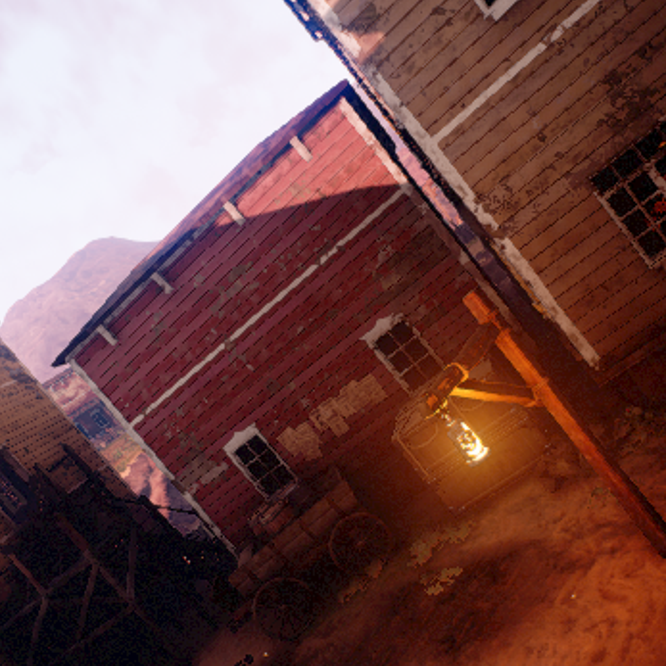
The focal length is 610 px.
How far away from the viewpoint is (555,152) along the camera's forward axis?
8.42 meters

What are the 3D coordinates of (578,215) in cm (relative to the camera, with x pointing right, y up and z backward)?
(330, 153, -851)

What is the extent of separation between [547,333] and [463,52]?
389 inches

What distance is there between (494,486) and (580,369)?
11.2 ft

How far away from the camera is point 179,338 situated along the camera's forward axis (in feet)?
42.8

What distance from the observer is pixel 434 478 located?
33.9 ft

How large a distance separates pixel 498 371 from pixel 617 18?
17.5ft

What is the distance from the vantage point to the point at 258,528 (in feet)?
37.9

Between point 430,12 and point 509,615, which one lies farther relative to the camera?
point 430,12

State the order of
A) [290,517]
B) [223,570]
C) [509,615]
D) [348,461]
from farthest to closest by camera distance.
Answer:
[223,570] → [348,461] → [290,517] → [509,615]

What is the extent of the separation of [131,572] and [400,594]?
6904 millimetres

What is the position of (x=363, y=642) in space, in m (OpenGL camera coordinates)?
(0.46, -4.68, -8.87)

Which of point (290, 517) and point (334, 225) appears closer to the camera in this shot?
point (290, 517)

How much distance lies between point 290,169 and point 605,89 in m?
5.72

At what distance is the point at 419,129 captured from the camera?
866 cm

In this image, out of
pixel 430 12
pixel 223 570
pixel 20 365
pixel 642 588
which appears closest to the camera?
pixel 642 588

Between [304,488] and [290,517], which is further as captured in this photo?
[304,488]

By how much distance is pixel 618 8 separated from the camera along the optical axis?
804 cm

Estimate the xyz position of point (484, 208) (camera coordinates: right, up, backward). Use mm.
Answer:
(2076, 1671, -8678)

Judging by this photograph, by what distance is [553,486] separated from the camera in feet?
29.3

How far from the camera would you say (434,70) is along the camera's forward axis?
8.53m

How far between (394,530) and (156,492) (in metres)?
26.1

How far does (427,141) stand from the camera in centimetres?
867
